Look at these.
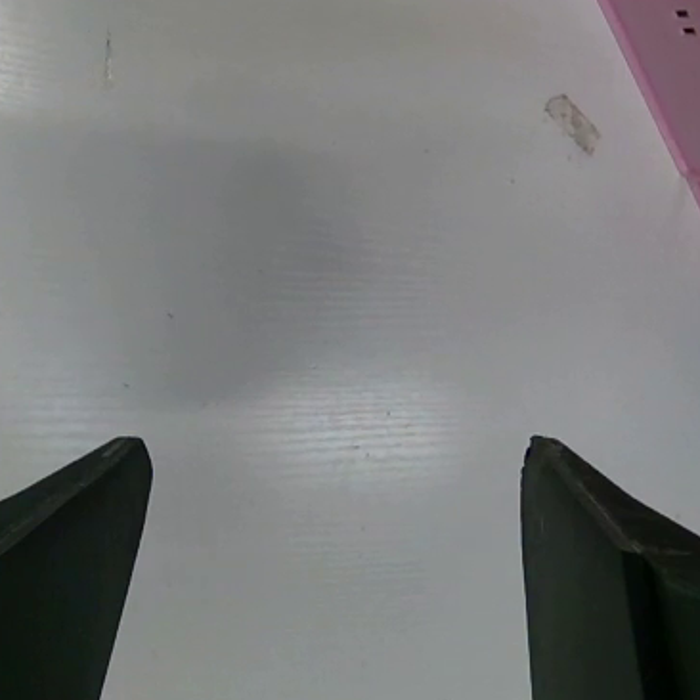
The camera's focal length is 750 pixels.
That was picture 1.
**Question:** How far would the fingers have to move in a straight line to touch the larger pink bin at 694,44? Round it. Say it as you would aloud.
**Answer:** eight inches

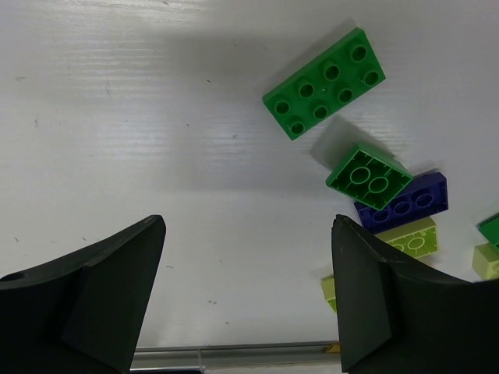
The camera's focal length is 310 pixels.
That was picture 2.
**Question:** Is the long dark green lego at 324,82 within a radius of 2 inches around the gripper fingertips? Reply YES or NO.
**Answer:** NO

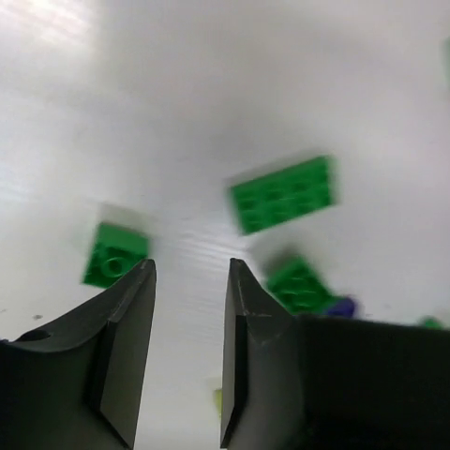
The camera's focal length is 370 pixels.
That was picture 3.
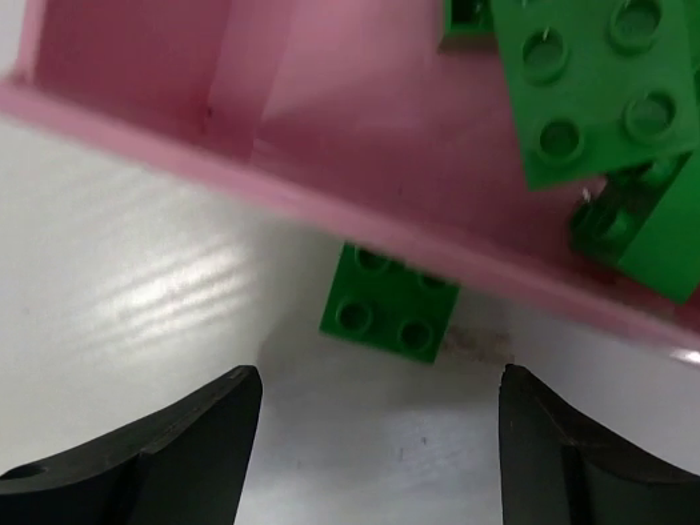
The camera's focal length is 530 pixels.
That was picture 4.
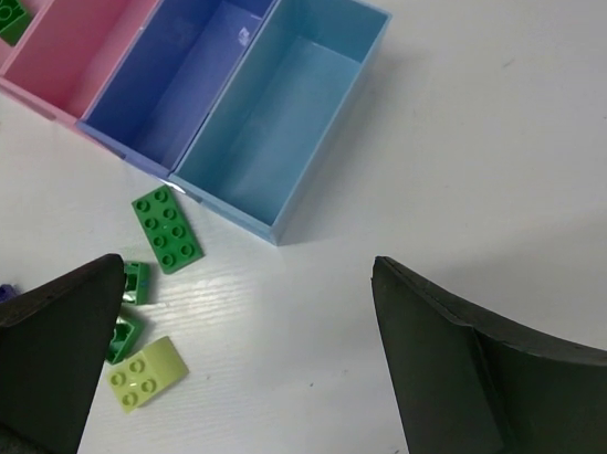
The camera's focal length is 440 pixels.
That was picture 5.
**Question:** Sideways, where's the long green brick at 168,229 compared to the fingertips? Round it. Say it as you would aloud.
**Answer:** three inches left

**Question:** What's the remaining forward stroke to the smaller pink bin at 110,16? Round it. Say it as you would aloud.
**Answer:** eleven inches

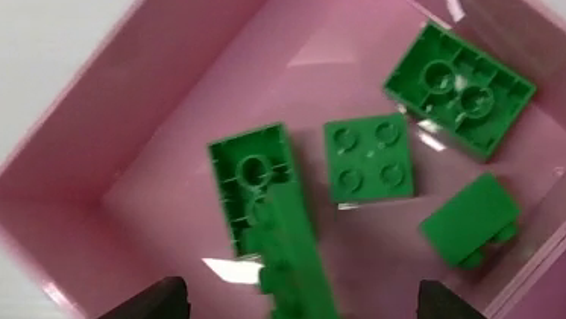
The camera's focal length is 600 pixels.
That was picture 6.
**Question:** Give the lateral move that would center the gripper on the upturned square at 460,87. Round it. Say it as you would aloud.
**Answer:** two inches right

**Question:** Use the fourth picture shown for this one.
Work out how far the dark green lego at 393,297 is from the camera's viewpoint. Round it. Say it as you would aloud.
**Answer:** five inches

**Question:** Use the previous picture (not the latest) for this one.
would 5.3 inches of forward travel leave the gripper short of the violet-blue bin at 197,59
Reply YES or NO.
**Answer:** YES

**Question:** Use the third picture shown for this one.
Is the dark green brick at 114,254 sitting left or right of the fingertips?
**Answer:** left

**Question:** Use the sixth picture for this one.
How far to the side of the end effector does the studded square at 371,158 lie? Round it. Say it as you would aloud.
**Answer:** one inch right

